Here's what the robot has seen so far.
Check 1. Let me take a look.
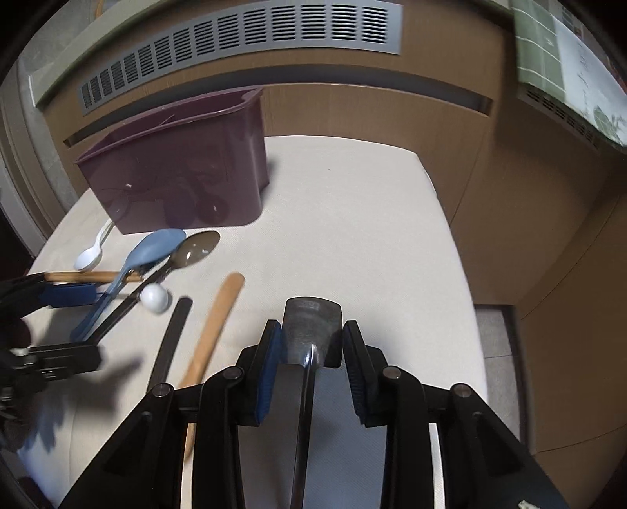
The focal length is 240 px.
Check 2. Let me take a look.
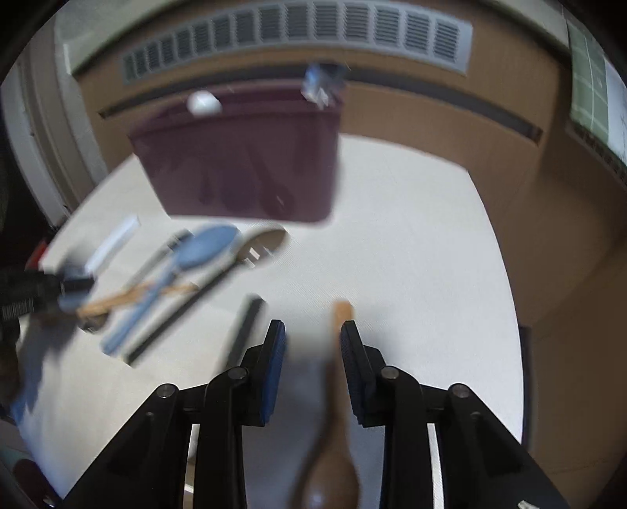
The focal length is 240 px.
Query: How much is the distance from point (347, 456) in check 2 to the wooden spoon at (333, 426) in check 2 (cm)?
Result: about 2.0 centimeters
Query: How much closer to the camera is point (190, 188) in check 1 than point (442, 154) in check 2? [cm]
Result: 11.6 centimeters
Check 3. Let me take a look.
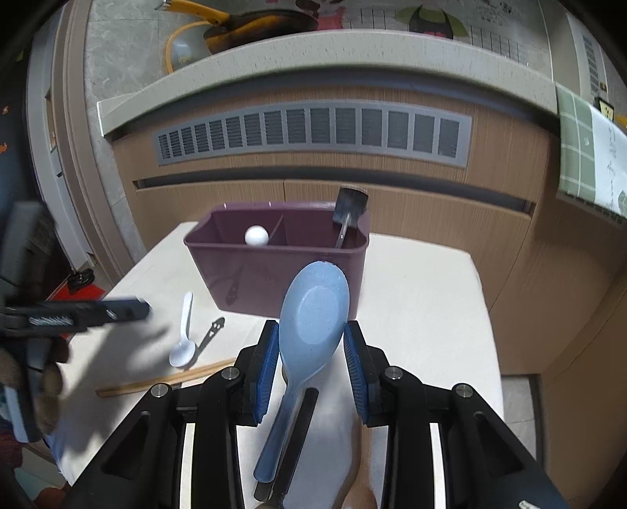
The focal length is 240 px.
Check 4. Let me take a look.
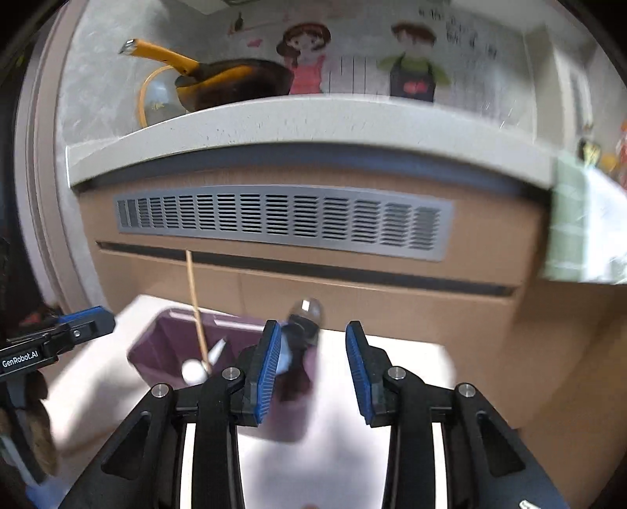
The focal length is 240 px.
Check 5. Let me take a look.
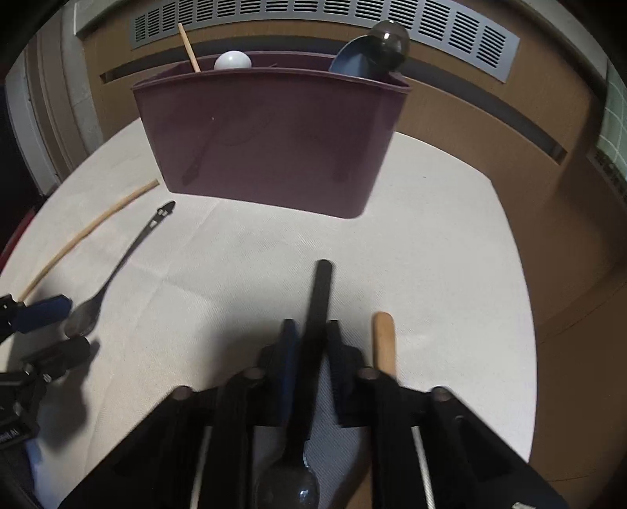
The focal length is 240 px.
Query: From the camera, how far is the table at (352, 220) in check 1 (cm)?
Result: about 20.5 centimeters
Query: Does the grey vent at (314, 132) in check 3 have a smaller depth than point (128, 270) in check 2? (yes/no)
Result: no
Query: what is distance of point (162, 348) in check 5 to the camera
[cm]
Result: about 11.1 centimeters
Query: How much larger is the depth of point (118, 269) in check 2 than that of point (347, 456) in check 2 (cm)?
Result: about 7.7 centimeters
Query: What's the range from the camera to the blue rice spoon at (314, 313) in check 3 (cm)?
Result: about 11.2 centimeters
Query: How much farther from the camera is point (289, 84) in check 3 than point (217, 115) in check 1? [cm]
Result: 15.8 centimeters
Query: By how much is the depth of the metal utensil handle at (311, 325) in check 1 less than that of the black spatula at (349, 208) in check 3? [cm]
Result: 11.9 centimeters
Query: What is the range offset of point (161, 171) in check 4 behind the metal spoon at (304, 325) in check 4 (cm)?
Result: about 10.6 centimeters
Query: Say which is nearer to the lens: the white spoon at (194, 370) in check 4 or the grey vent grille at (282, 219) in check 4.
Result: the white spoon
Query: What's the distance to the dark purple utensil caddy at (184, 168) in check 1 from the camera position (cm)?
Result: about 15.4 centimeters
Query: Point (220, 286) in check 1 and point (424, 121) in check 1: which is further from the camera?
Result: point (424, 121) in check 1
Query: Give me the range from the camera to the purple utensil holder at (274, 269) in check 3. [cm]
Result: about 22.1 centimeters
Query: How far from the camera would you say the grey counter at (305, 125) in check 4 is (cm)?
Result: about 22.6 centimeters
